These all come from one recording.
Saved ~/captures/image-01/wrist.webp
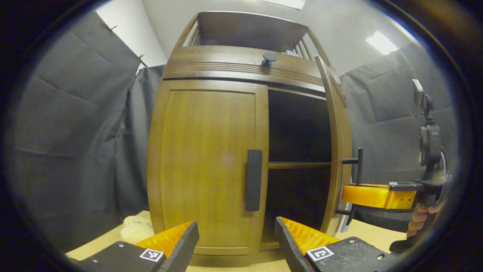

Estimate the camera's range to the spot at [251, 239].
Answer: 26.2 cm
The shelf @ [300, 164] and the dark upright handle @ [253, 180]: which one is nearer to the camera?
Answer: The dark upright handle
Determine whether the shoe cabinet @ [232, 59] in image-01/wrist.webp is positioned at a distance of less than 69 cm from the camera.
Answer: Yes
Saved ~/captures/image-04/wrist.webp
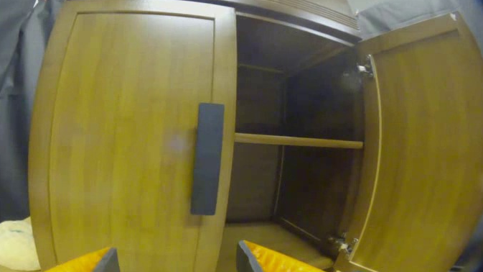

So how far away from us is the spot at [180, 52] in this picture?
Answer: 25.6 cm
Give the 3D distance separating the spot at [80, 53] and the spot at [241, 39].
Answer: 28.0 cm
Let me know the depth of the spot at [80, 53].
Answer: 21.1 cm
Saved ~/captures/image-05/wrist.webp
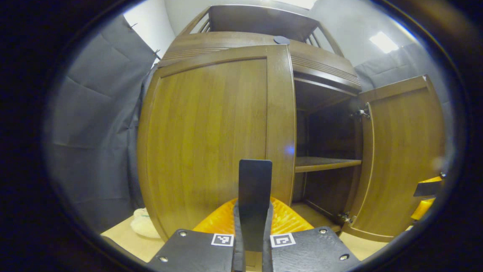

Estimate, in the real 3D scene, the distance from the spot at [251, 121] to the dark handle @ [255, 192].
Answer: 8.0 cm
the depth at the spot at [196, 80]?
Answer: 14.7 cm
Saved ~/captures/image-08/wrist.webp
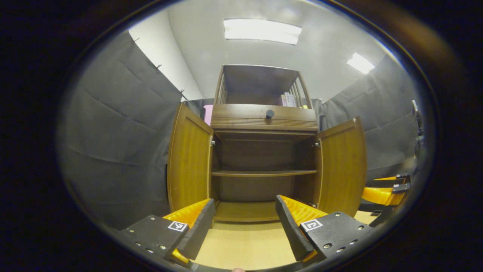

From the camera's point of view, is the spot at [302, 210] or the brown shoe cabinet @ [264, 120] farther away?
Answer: The brown shoe cabinet @ [264, 120]
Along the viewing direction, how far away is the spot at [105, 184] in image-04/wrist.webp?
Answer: 22.2 cm
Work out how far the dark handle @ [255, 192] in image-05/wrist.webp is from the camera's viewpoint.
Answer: 10.0 cm
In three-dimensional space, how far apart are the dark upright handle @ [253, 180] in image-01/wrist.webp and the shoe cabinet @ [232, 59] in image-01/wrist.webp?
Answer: 32.5 cm
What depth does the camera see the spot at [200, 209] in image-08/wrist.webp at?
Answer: 9.0 cm
